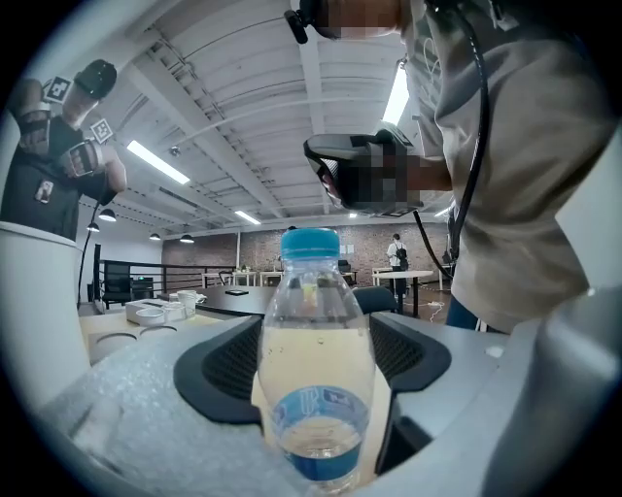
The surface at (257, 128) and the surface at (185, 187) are 2.70 m apart.
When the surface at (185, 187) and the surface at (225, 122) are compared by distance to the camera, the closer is the surface at (225, 122).
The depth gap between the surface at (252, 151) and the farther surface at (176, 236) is 2.48 m.
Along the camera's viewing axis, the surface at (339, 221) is 5.31 m out.
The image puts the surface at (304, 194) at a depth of 4.23 m.
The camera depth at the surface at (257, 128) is 1.88 m.
